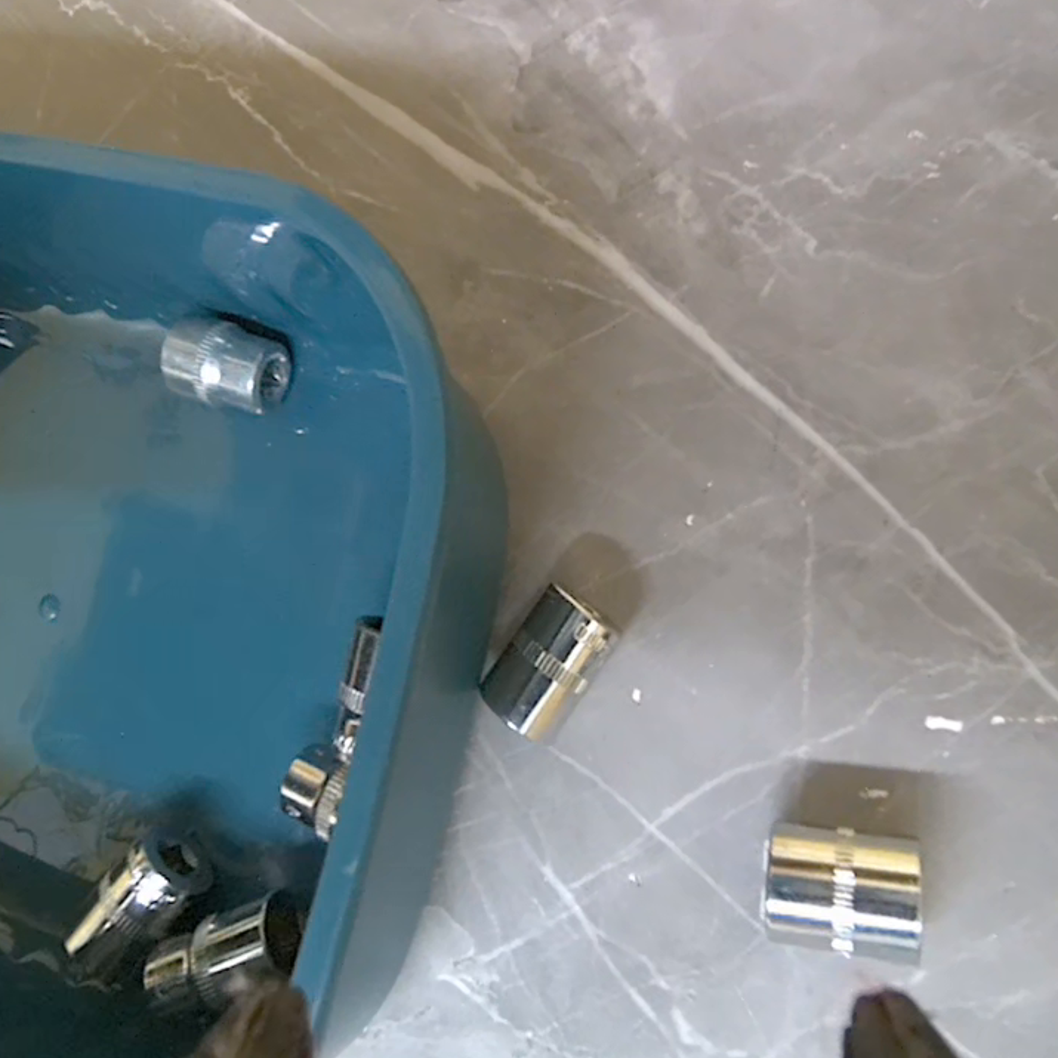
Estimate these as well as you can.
What's the camera's distance to the shiny metal socket at (836, 875) (millimetres)?
172 mm

Quick one: depth of the silver socket at (224, 364) (millimetres)?
221 mm

Judging by the image, how wide do you think the shiny metal socket at (836, 875) is (millimetres)?
25 mm

Using depth, how far is the shiny metal socket at (836, 875) from the silver socket at (224, 364) (millimetres)?
156 mm

